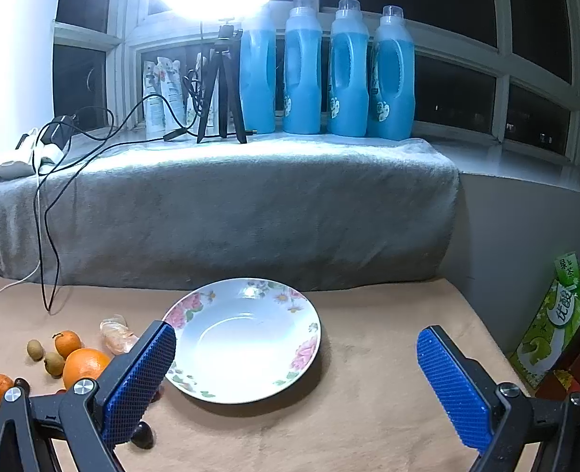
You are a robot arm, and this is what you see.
Of point x=153, y=223 and point x=518, y=340, the lower depth value goes to point x=153, y=223.
The z-distance from the camera to point x=122, y=53 is 808mm.
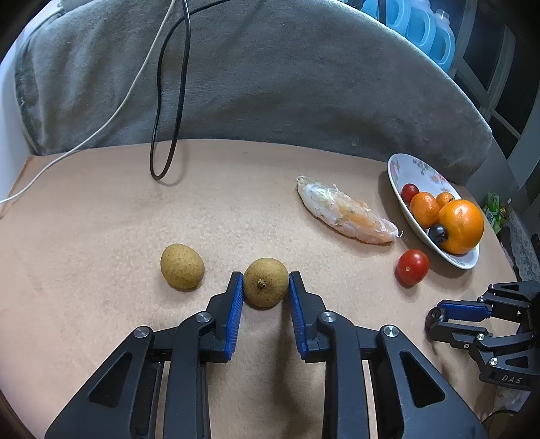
The z-distance from the camera to point x=330, y=243 is 157mm.
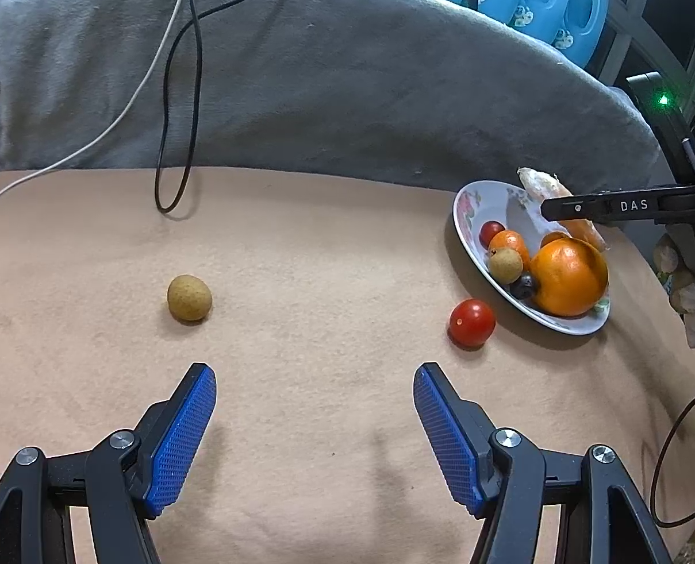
The z-distance from the camera to point x=287, y=167 is 309mm.
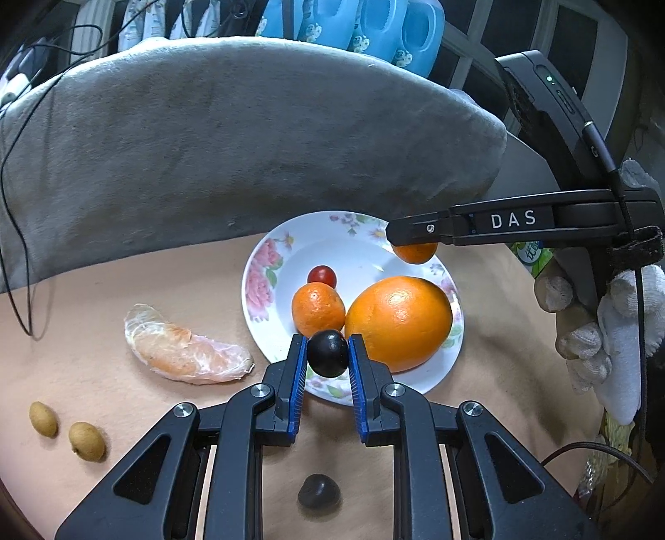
The z-distance from the camera to point x=322, y=152 is 208mm.
